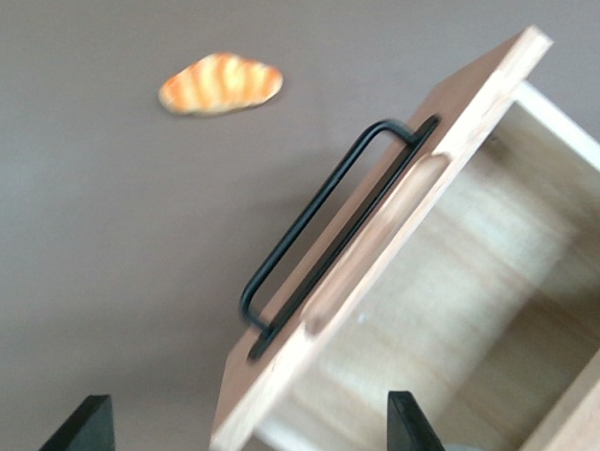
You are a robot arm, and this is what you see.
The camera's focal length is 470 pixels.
(1) Depth-wise, pixel <369, 408> or pixel <283, 271>: which comes first?
Solution: pixel <369, 408>
(2) Depth of pixel <126, 61> from the viewer in cm? Digits only.
Solution: 52
(3) Could you estimate how far pixel <178, 196> is from the camera in cm? Digits only.
Solution: 54
(4) What's the 3D distance pixel <283, 271> to pixel <150, 184> in cm? Digits only.
Solution: 18
